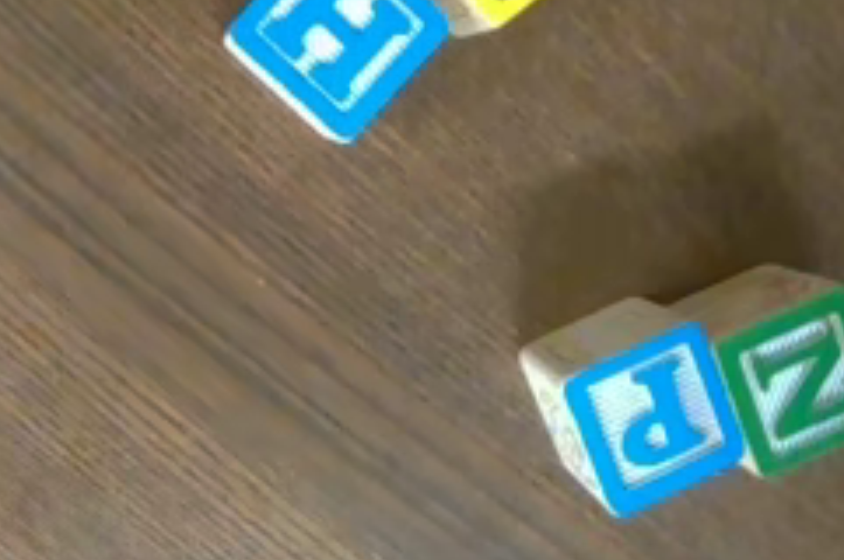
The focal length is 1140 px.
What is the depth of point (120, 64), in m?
0.230
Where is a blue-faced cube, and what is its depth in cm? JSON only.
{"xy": [337, 33], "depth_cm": 20.5}
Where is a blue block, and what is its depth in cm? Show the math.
Position in the image: (649, 400)
Edge pixels: (588, 452), (724, 388)
Span in the image = sqrt((724 - 588)**2 + (452 - 388)**2) = 150 px
Actual span ~ 2.9 cm
Depth = focal length * actual span / span in the image = 1140 * 2.9 / 150 = 22.0 cm
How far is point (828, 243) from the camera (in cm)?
25.2
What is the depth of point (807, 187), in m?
0.251
